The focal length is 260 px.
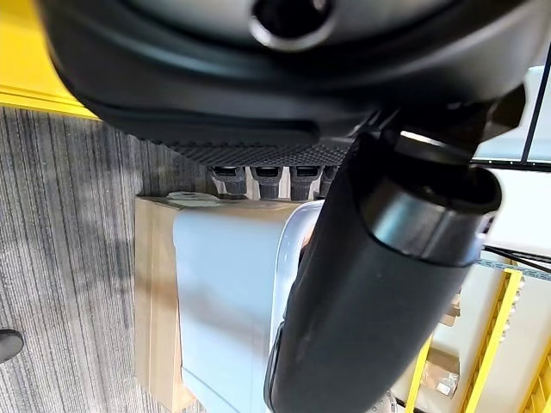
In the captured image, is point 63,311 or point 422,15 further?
point 63,311

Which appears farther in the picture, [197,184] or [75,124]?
[197,184]

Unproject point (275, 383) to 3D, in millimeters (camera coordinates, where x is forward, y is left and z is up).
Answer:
(88, 4, -56)

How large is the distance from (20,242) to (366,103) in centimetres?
67.3

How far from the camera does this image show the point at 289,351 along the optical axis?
0.077 m

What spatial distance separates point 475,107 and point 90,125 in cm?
67.9

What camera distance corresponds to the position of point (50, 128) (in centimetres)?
48.8

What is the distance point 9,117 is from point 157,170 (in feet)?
0.895

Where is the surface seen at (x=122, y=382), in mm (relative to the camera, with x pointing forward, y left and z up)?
(676, 429, -431)

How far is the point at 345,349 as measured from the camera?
0.219 ft

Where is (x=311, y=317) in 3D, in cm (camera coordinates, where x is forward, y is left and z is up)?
(6.8, -0.6, -2.6)

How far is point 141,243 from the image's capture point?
0.626 metres

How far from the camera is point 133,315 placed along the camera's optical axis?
67.1cm

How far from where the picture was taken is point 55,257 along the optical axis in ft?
1.728

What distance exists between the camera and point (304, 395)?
0.080 meters

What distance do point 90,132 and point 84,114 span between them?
204mm

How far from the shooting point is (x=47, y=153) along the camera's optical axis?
0.492 m

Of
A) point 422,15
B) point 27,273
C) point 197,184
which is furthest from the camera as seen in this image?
point 197,184

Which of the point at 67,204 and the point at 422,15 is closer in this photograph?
the point at 422,15

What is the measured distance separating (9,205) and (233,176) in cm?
57.8

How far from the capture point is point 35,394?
52.8cm

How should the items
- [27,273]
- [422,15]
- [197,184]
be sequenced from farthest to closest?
[197,184] > [27,273] > [422,15]
